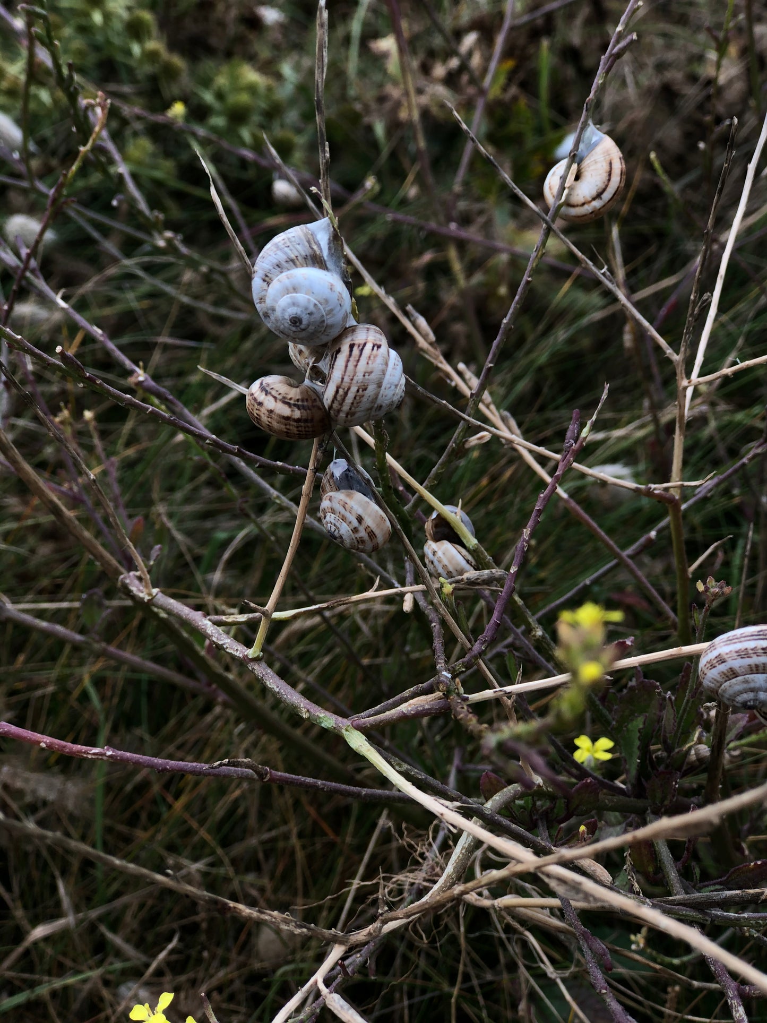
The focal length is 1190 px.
Prompt: Need the closer of the cluster of snail shells near (x=318, y=341) and the shell sitting on stem near (x=589, y=178) to the camera.
[A] the shell sitting on stem [B] the cluster of snail shells
Response: B

Prompt: What is the longest measurement of the cluster of snail shells near (x=318, y=341)?
[A] 17 mm [B] 30 mm
Response: B

Prompt: Estimate the shell sitting on stem near (x=589, y=178)'s real width, not how big it looks in the image. [mm]
Response: 13 mm

